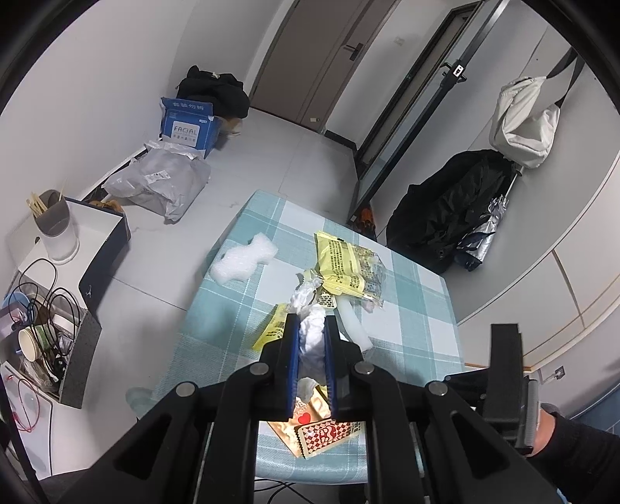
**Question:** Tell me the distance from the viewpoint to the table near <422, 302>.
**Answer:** 38.8 cm, roughly.

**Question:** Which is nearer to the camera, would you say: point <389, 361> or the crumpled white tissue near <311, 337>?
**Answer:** The crumpled white tissue near <311, 337> is in front.

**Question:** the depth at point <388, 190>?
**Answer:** I'd estimate 114.7 cm.

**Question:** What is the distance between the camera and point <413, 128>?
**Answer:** Point <413, 128> sits about 80.0 cm away.

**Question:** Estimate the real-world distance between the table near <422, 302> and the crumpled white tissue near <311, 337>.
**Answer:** That's roughly 34.9 cm.

